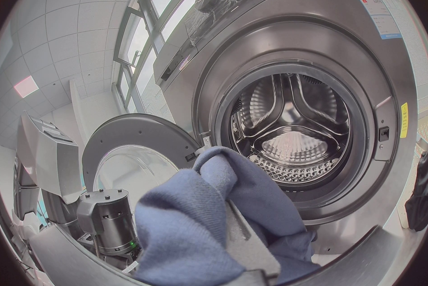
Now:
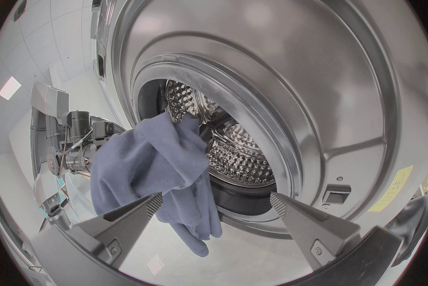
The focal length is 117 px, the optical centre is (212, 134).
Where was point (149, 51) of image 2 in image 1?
[279, 54]
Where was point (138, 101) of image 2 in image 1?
[235, 95]
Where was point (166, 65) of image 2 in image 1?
[299, 65]
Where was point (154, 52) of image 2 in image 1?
[285, 55]
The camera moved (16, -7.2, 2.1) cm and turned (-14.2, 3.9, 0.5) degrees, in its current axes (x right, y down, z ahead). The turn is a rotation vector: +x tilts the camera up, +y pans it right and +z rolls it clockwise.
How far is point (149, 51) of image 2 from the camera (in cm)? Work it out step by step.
Same point in image 1: (279, 54)
Lens distortion: too large to triangulate
Depth ≈ 9.6 cm
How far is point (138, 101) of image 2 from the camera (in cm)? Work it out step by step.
Same point in image 1: (235, 95)
Lens distortion: too large to triangulate
Depth ≈ 17.9 cm
